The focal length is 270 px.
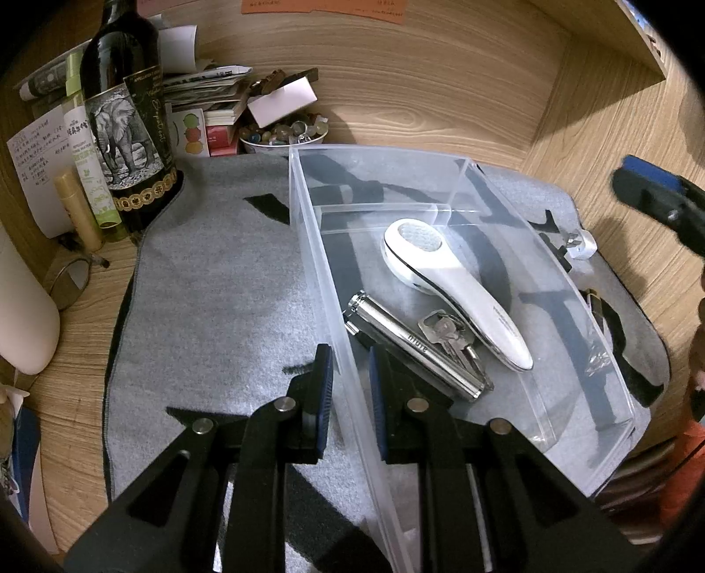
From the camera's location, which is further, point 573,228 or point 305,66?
point 573,228

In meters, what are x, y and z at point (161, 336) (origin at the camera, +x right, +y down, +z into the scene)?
(-0.132, 0.035, 0.151)

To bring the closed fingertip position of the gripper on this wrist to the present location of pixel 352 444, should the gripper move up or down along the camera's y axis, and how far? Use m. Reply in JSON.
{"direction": "down", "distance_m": 0.050}

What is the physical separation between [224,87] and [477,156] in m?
0.428

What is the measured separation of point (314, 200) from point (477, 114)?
35.3cm

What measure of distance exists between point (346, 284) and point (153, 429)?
0.553 ft

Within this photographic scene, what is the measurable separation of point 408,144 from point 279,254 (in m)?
0.309

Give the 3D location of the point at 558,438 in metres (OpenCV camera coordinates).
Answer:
(0.157, 0.117, 0.137)

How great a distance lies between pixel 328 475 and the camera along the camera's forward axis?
0.119 meters

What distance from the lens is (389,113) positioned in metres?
0.342

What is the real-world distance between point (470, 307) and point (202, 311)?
0.606 ft

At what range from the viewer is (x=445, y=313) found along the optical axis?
0.597ft

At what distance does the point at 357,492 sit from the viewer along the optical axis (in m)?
0.115

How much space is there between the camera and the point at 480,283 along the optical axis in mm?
223

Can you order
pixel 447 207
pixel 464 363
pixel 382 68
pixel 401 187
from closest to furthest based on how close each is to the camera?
pixel 464 363
pixel 401 187
pixel 447 207
pixel 382 68

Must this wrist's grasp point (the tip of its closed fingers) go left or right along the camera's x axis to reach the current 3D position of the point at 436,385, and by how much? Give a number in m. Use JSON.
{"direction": "right", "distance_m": 0.052}

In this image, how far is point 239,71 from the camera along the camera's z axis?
0.180m

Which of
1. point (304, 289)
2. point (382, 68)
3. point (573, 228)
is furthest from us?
point (573, 228)

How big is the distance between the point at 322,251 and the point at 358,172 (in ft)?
0.381

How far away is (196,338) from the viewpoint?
155mm

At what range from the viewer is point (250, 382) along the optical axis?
14.5 centimetres

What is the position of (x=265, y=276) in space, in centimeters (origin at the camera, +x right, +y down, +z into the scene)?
(-6.4, -0.7, 19.3)

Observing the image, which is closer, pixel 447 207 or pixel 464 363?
pixel 464 363

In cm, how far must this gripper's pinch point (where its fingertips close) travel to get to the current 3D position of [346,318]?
4.6

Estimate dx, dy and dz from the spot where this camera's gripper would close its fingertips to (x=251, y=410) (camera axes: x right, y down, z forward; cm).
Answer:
(-5.7, 3.6, 0.4)

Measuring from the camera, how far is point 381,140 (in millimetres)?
375

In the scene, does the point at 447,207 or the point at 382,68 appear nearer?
the point at 447,207
